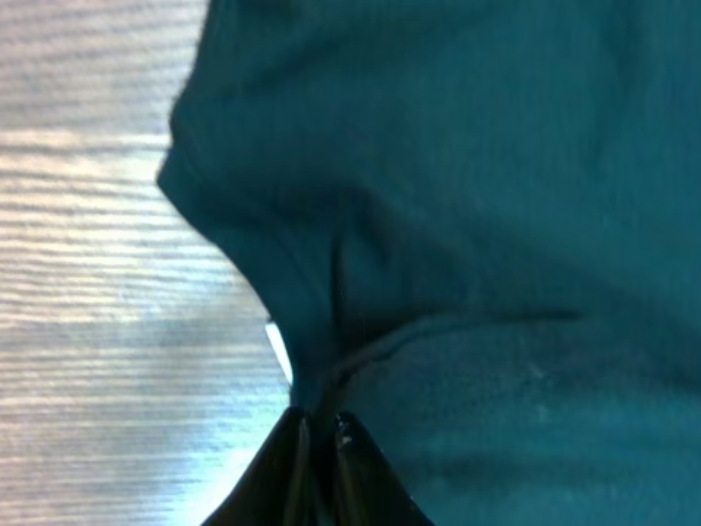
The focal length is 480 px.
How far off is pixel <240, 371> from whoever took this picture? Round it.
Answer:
about 7 inches
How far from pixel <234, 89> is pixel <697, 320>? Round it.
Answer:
about 9 inches
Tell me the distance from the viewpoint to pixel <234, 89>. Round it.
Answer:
about 7 inches
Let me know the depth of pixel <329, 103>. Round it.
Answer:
about 7 inches
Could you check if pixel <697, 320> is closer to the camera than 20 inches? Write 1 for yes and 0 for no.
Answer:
1
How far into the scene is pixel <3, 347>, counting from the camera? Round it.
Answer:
about 7 inches
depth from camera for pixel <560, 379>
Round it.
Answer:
about 8 inches
